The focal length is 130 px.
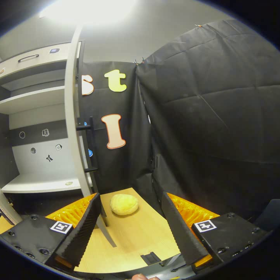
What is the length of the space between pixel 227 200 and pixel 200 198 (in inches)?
9.24

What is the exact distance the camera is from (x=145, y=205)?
741 mm

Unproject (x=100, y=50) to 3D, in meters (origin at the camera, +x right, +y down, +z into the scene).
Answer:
(-0.376, -1.049, 0.906)

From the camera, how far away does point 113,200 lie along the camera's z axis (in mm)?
666

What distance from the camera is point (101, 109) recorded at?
935 mm

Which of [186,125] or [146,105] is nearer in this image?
[186,125]

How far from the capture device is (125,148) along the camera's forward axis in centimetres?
105.7

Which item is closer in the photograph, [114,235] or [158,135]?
[114,235]

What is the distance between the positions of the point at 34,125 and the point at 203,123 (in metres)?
0.967

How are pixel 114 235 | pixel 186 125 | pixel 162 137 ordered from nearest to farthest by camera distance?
pixel 114 235, pixel 186 125, pixel 162 137

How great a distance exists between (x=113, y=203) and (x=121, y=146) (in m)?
0.538

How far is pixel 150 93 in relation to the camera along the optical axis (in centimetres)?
99.4

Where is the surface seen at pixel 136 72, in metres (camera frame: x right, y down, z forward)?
(-0.028, -0.784, 1.093)

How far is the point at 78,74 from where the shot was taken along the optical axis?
1.144 feet

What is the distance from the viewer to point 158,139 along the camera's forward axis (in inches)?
43.46

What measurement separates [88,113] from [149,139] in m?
0.590

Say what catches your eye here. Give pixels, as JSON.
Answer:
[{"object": "bottom board", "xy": [41, 183]}, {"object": "wooden table", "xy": [137, 241]}]

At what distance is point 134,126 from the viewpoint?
1097mm
